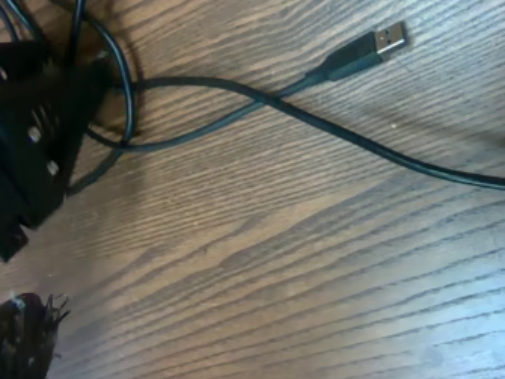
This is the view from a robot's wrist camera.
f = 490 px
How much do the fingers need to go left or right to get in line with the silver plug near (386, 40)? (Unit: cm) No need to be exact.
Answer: 4 centimetres right
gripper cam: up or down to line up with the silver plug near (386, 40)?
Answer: Up
